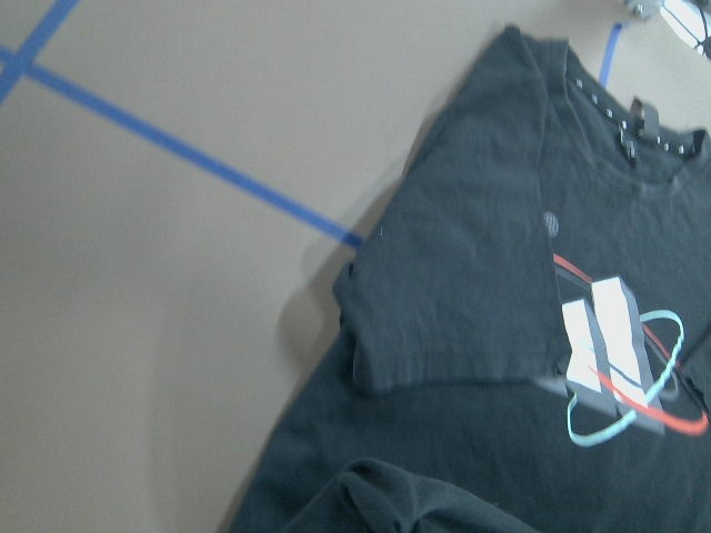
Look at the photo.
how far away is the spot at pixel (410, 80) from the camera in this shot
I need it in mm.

404

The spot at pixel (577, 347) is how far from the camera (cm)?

41.0

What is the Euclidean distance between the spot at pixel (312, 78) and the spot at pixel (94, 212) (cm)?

17.5

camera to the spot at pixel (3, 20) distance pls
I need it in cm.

29.6

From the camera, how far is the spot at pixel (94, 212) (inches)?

11.5

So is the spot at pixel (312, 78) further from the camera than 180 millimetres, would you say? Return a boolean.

true

